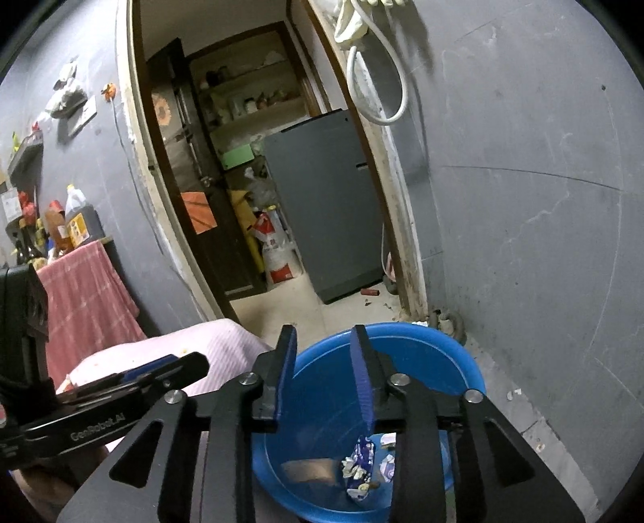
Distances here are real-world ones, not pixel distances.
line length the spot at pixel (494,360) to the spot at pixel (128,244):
1244 millimetres
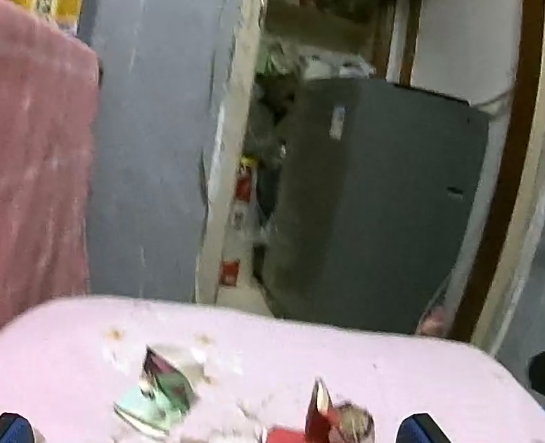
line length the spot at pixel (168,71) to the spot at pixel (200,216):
255 millimetres
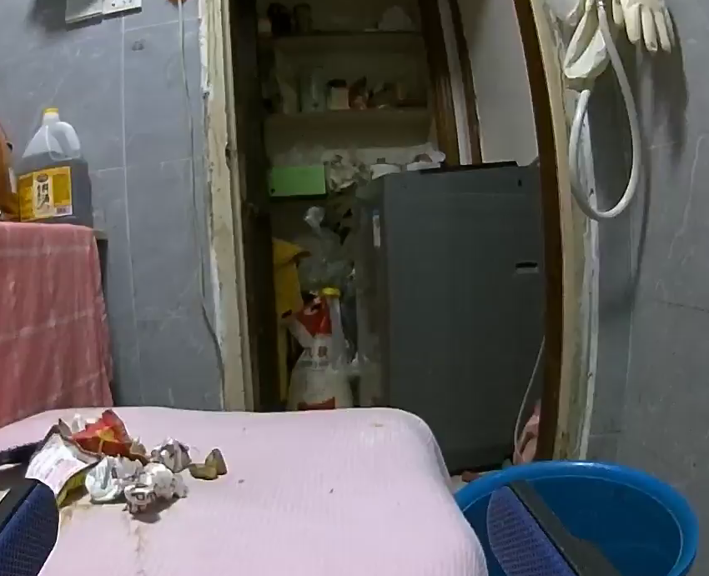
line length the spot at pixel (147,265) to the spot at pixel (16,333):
371 millimetres
